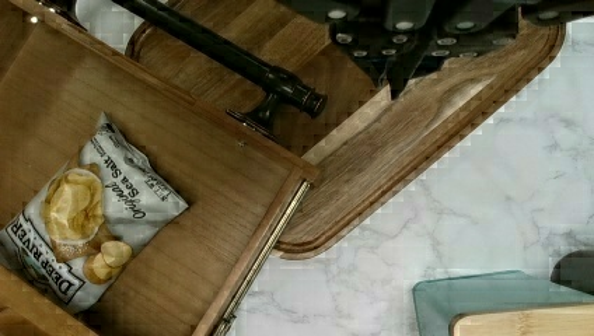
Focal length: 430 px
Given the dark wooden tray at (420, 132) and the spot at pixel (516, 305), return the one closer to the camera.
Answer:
The spot at pixel (516, 305)
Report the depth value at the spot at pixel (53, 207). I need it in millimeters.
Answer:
390 millimetres
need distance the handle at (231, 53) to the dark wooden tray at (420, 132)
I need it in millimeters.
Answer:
201 millimetres
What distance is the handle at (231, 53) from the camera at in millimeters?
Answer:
386 millimetres
